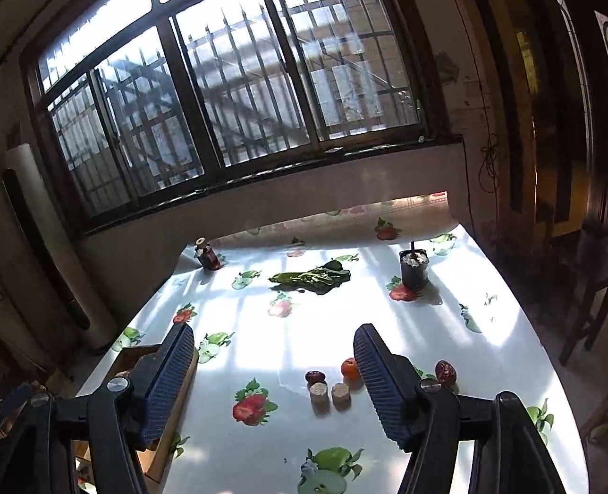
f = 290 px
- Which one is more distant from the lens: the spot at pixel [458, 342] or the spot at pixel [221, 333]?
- the spot at pixel [221, 333]
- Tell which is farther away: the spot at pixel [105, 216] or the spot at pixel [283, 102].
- the spot at pixel [105, 216]
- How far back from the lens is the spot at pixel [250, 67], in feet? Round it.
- around 4 ft
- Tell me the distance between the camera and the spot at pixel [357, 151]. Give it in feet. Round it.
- around 4 ft
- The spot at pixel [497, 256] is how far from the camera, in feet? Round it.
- around 5 ft
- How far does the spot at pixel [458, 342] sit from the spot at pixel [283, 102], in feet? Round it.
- around 5 ft
